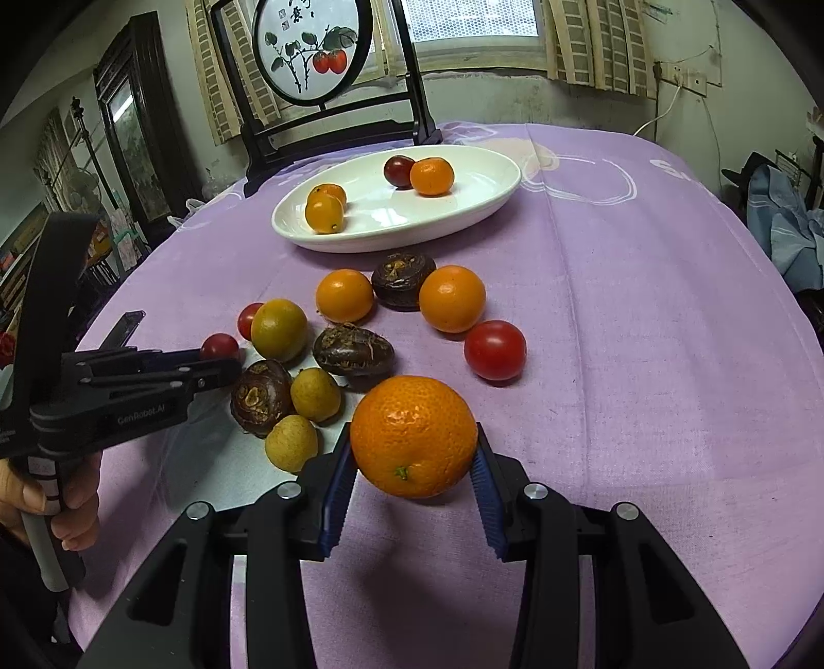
From the camera's view, the space between the red tomato at (493,345) and the yellow fruit at (278,323) lies on which side of the red tomato at (493,345), left or right? Format: JSON

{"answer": "left"}

An arm moving in from the image's right side grabs the first object it reaches horizontally. Which is it, the red tomato at (493,345) or the yellow fruit at (278,323)? Format: JSON

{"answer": "the red tomato"}

